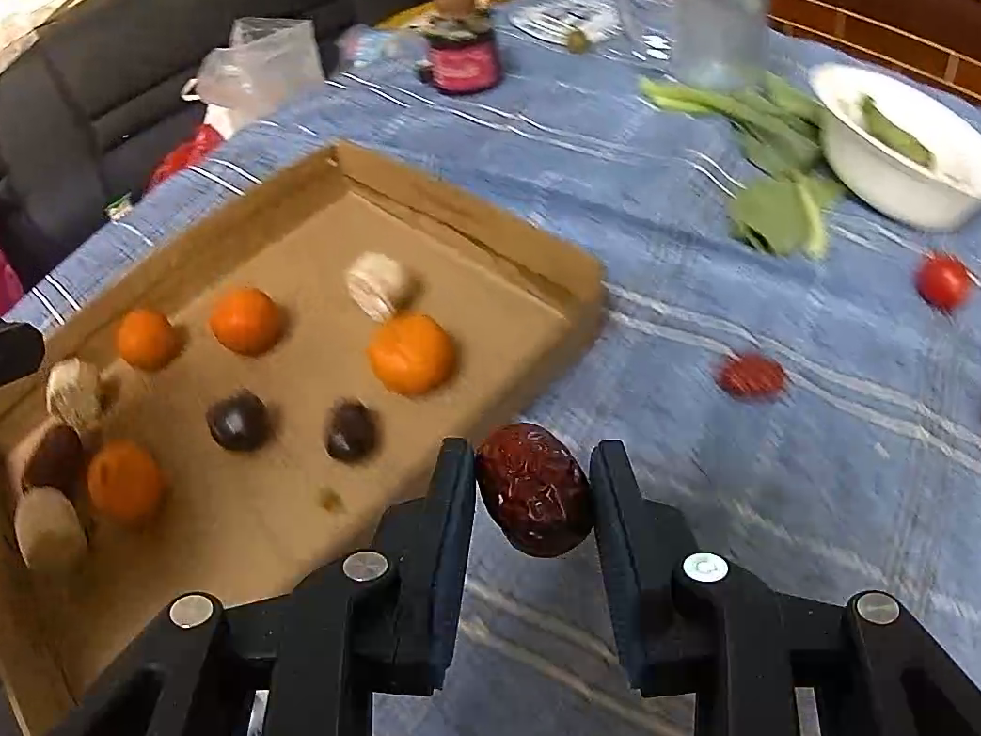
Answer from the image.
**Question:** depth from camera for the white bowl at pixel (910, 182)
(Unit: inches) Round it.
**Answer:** 11

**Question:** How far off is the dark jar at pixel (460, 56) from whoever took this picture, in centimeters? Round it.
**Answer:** 43

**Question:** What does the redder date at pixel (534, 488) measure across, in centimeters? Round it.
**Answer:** 2

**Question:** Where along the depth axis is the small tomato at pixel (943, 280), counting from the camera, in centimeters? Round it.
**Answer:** 25

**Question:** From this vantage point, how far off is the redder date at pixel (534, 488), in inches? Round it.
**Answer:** 4

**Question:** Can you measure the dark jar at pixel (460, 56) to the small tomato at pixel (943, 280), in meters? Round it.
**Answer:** 0.37

